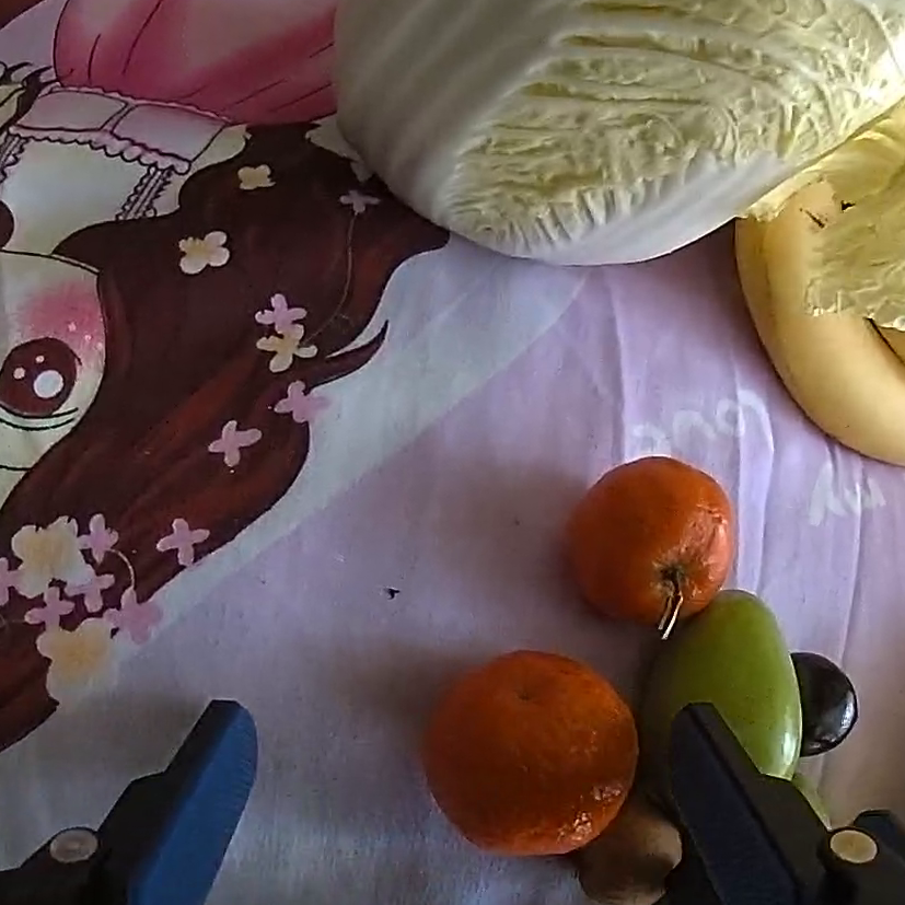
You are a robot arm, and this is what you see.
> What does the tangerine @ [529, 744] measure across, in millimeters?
40 millimeters
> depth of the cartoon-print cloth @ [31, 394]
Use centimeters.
12.6 centimeters
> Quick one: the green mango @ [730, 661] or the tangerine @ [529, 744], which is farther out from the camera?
the green mango
